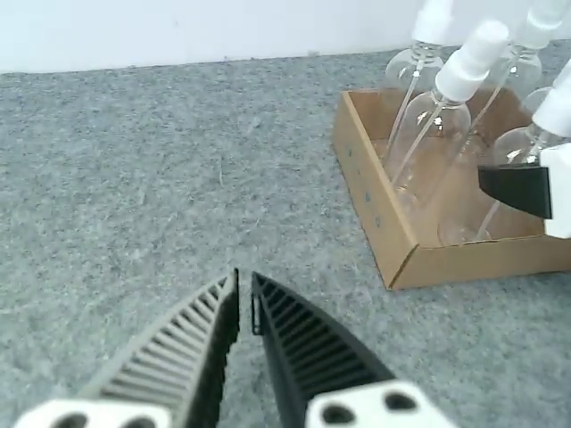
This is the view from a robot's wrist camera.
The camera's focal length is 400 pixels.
What distance is there between the box at (375,215) and point (356,229)?
a: 2.9 centimeters b: 1.4 centimeters
a
i need the depth for point (315,286)
a: 43.1 centimeters b: 18.1 centimeters c: 27.9 centimeters d: 11.7 centimeters
c
how far away is the box at (375,215) from the camera in this shot
a: 28.7 centimeters b: 14.2 centimeters
a
Distance of point (353,28) relative to point (25,260)?
a: 82.6 centimeters b: 160.1 centimeters c: 42.6 centimeters
c
is point (324,53) nearer to camera compared to point (25,260)
a: Yes b: No
b
Depth comparison between point (269,398) and point (356,229): which is farther?
a: point (269,398) b: point (356,229)
b
What's the camera's distance to point (353,28)?
a: 23.8 centimeters b: 49.0 centimeters
b
